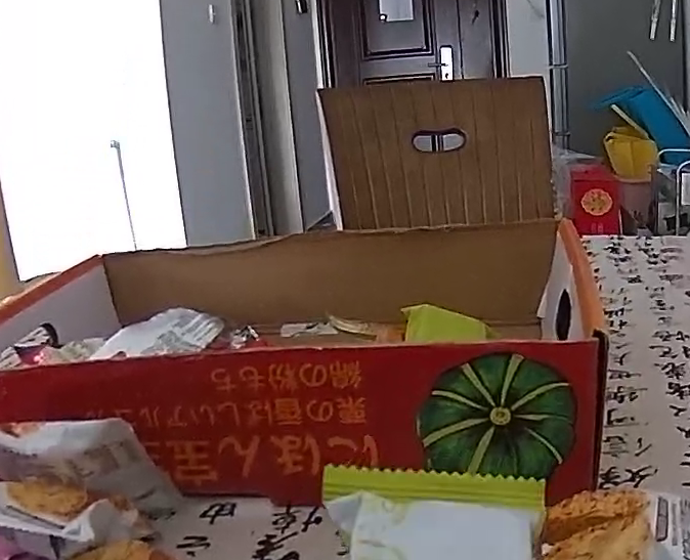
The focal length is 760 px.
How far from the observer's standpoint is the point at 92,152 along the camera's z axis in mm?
2974

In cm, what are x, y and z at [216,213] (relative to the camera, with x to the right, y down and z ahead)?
(-56.5, -30.6, 334.2)

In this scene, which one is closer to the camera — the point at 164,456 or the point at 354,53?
the point at 164,456

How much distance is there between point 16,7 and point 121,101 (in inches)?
26.93

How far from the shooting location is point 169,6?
289.6 cm

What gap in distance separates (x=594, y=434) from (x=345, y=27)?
4.919 m

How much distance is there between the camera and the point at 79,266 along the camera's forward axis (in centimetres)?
51.0

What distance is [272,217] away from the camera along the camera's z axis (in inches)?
163.49

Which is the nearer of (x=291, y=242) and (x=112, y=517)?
(x=112, y=517)

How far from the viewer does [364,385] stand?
278 millimetres

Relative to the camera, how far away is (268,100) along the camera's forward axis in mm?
4195

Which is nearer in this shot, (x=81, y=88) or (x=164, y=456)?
(x=164, y=456)

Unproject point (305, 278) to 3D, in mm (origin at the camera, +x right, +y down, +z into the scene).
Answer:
(-26, -1, 514)

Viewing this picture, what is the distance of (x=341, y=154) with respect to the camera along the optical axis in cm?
129.5

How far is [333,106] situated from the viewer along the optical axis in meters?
1.301

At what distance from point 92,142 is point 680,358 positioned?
2.893 meters

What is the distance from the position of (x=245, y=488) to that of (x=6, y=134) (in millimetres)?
3156
